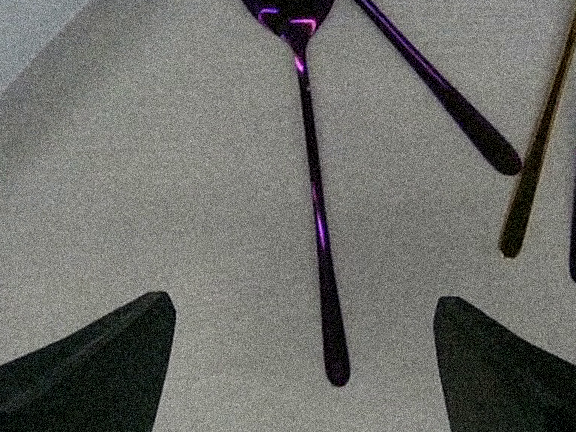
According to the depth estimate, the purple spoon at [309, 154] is 23.8 centimeters from the camera.
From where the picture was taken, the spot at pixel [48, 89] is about 22.3 centimeters away.
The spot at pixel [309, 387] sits 27.6 centimeters from the camera.
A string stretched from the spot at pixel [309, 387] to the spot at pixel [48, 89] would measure 16.9 centimeters.
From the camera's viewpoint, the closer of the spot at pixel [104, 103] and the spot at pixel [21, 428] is the spot at pixel [21, 428].
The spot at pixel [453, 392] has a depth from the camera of 13.0 centimeters.
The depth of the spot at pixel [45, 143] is 23.0 centimeters.
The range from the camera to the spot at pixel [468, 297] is 26.8 centimeters.
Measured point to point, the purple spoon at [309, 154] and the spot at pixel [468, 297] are 10.2 centimeters apart.
